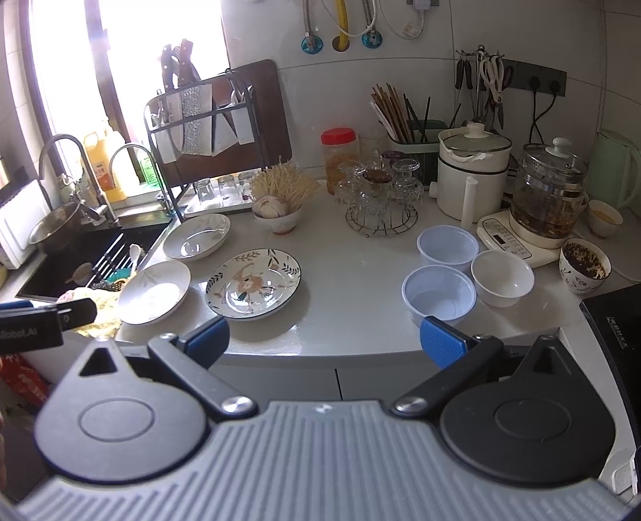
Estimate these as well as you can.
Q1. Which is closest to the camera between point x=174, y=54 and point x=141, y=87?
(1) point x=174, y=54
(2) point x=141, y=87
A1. (1) point x=174, y=54

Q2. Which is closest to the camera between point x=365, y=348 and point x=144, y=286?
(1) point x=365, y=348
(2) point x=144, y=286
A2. (1) point x=365, y=348

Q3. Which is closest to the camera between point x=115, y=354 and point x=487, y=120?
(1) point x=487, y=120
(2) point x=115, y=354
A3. (2) point x=115, y=354

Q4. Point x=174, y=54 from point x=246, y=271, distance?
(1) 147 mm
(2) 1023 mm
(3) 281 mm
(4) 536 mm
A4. (4) 536 mm

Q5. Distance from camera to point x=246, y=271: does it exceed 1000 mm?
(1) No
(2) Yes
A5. (1) No

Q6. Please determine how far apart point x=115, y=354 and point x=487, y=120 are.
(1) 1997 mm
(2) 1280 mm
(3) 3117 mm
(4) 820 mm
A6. (4) 820 mm

